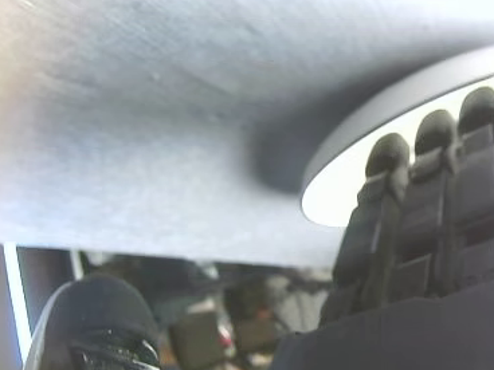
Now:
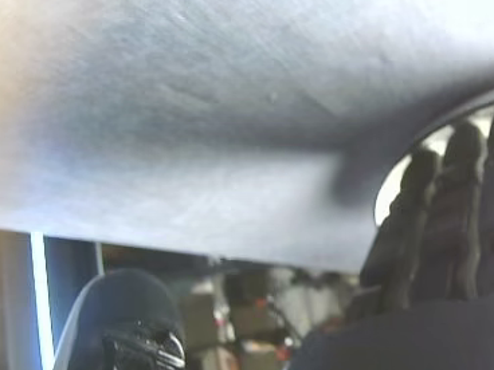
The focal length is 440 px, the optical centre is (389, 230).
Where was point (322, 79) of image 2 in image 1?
[198, 56]
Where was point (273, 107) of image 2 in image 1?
[160, 90]
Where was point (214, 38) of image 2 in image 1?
[69, 21]
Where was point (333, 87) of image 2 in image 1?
[213, 64]
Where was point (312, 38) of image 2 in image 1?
[167, 13]
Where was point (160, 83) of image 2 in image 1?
[37, 73]
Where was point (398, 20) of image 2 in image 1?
out of view
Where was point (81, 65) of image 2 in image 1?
out of view
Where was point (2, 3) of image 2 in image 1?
out of view
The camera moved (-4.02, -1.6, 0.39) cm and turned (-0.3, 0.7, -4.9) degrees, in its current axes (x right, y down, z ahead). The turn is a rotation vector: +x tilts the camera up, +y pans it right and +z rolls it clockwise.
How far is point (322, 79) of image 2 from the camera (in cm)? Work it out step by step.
In image 1: (198, 56)
Lens distortion: small
Corrected for the turn = (198, 56) rotated by (0.3, -0.7, 4.9) degrees = (207, 36)
Parallax in x = 207 − 322 = -115 px
Pixels from centre = 207 − 389 = -182 px
Depth = (focal length × move right − pixels from centre × move ahead) ÷ parallax = (440 × (-4.02) − (-182) × 0.39) ÷ (-115) = (-1768.8 − (-70.98)) ÷ (-115) = -1697.82 ÷ (-115) = 14.8 cm
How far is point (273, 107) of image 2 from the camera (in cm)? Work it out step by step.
In image 1: (160, 90)
Lens distortion: small
Corrected for the turn = (160, 90) rotated by (0.3, -0.7, 4.9) degrees = (166, 67)
Parallax in x = 166 − 273 = -107 px
Pixels from centre = 166 − 389 = -223 px
Depth = (focal length × move right − pixels from centre × move ahead) ÷ parallax = (440 × (-4.02) − (-223) × 0.39) ÷ (-107) = (-1768.8 − (-86.97)) ÷ (-107) = -1681.83 ÷ (-107) = 15.7 cm
